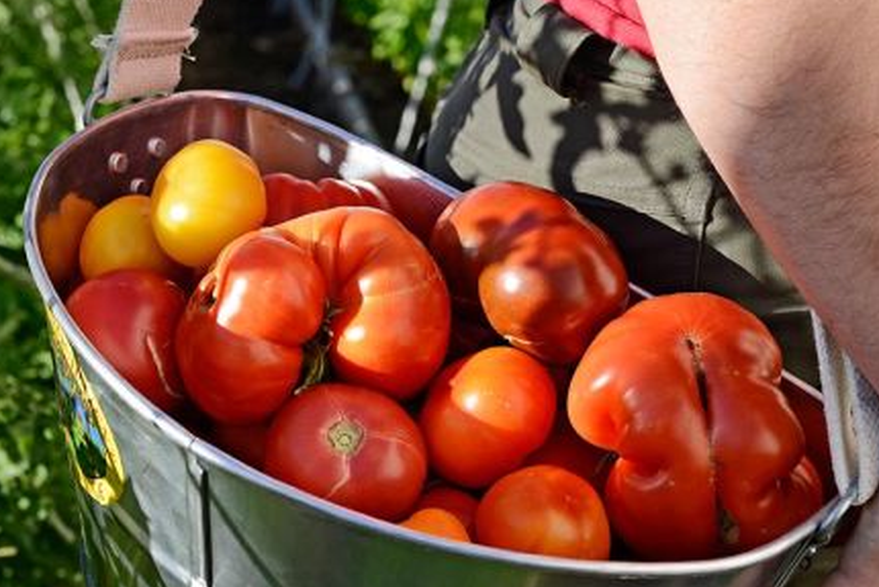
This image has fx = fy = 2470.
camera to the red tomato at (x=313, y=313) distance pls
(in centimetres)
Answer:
102.8 cm
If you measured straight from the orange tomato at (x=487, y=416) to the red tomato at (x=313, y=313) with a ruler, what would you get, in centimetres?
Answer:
8.4 cm
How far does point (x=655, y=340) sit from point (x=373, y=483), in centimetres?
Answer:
13.3 cm
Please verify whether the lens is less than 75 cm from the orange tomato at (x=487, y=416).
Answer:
no
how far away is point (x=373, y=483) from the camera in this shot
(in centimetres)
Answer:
99.7 cm
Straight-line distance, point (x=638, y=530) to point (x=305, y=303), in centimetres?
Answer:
16.7 cm
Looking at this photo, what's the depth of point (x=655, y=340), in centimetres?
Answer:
102.7 cm
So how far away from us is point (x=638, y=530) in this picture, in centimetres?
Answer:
102.2 cm
